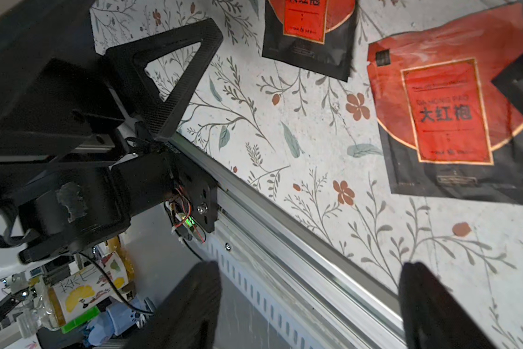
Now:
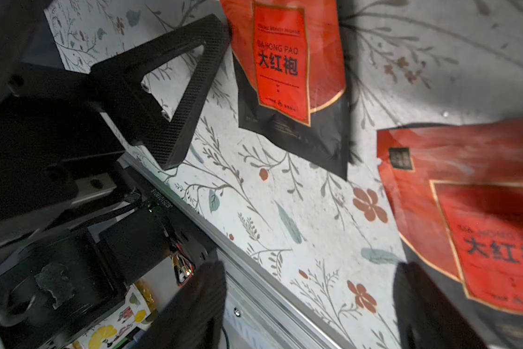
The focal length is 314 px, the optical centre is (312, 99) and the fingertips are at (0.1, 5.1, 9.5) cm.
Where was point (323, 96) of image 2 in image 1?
[336, 19]
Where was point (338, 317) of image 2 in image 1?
[321, 221]
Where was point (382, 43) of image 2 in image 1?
out of view
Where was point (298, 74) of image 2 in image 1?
[320, 4]
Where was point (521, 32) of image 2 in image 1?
out of view
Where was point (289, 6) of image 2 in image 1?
out of view
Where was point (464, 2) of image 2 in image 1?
out of view
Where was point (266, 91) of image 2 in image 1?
[291, 22]
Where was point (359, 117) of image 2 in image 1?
[357, 35]
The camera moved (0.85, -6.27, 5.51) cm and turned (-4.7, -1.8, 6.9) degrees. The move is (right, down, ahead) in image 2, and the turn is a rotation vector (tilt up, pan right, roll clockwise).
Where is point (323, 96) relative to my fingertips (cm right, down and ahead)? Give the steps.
Match in image 1: (336, 19)
Lens distortion: small
Without the rotation = (336, 19) rotated by (4.7, 1.8, -6.9) degrees = (335, -12)
Shift in y = -12 - 96 = -108 px
Pixels from centre = -12 - 99 = -111 px
Depth = (focal length × move down - pixels from centre × move ahead) / shift = (314 × (-6.27) - (-111) × 5.51) / (-108) = (-1968.78 - (-611.61)) / (-108) = -1357.17 / (-108) = 12.6 cm
Right of the camera = (x - centre x) × depth / focal length = (323 - 312) × 12.6 / 314 = 0.4 cm
Down from the camera = (y - centre y) × depth / focal length = (96 - 99) × 12.6 / 314 = -0.1 cm
From the fingertips = (right, down, depth) - fingertips = (0.4, -0.1, 12.6) - (0.1, 5.1, 9.5) = (0.3, -5.2, 3.1) cm
Would closing now pinch that exact spot? no
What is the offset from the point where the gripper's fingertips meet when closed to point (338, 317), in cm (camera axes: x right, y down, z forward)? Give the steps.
Match in image 1: (321, 221)
Lens distortion: small
Without the rotation = (321, 221) rotated by (4.7, 1.8, -6.9) degrees = (343, 190)
Shift in y = 190 - 317 = -127 px
Pixels from centre = 190 - 99 = 91 px
Depth = (focal length × move down - pixels from centre × move ahead) / shift = (314 × (-6.27) - 91 × 5.51) / (-127) = (-1968.78 - 501.41) / (-127) = -2470.19 / (-127) = 19.5 cm
Right of the camera ≈ 1.6 cm
Down from the camera ≈ 12.7 cm
From the fingertips = (right, down, depth) - fingertips = (1.6, 12.7, 19.5) - (0.1, 5.1, 9.5) = (1.5, 7.6, 10.0) cm
Would closing now pinch that exact spot? no
